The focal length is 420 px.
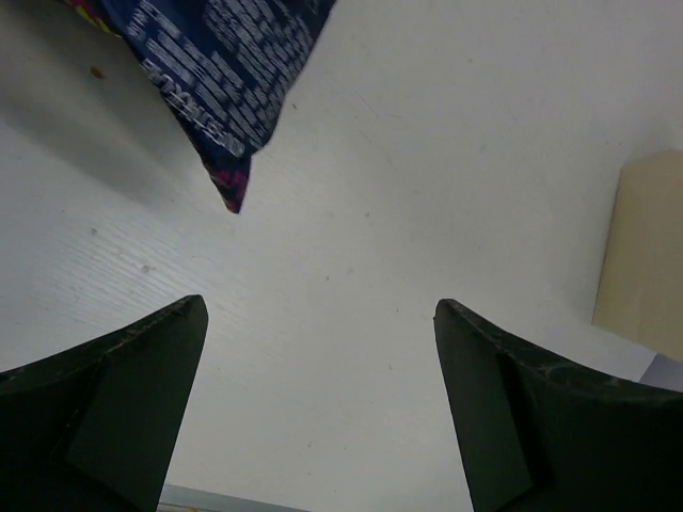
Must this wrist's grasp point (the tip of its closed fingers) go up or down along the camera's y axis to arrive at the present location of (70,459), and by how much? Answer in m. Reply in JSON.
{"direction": "down", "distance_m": 0.019}

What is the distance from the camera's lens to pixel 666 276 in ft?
1.459

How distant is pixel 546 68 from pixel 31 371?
1.348ft

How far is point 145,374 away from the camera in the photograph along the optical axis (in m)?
0.104

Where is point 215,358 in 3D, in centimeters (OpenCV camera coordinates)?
(-8.2, 6.8, 28.8)

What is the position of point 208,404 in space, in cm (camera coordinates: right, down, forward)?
(-8.9, 10.3, 29.7)

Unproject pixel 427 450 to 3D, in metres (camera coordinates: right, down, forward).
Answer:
(0.102, 0.206, 0.451)

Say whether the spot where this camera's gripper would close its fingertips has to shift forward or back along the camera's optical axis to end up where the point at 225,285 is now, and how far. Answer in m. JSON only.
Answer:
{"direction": "forward", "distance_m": 0.125}

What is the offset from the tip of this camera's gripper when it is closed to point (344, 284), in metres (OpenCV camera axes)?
(0.014, 0.002, 0.173)

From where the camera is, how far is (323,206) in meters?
0.292

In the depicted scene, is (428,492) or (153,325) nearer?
(153,325)

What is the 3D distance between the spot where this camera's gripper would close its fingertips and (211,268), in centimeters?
13.8

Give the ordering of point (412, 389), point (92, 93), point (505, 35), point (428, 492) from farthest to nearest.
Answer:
1. point (428, 492)
2. point (412, 389)
3. point (505, 35)
4. point (92, 93)

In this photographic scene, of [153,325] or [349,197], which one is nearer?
[153,325]

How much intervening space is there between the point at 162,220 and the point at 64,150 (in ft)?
0.193

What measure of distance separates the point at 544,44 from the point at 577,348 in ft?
1.268

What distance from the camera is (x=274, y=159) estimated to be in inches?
10.40

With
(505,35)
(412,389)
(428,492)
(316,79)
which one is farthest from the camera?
(428,492)

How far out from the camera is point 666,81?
1.475ft

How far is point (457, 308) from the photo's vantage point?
0.128 m

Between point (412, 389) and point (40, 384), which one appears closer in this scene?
point (40, 384)

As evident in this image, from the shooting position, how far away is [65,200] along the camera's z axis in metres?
0.215

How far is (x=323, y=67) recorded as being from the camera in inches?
10.25

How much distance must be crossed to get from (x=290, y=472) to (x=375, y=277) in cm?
18.4

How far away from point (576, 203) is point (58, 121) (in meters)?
0.459

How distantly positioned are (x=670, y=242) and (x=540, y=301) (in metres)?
0.140

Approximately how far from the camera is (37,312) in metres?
0.225
